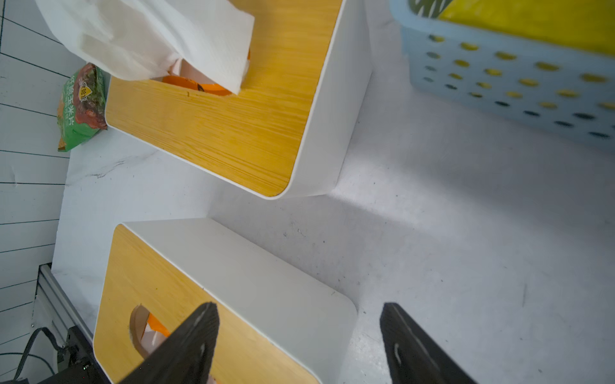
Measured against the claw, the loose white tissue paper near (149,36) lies left.
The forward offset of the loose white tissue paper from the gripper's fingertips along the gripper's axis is 9.6 cm.
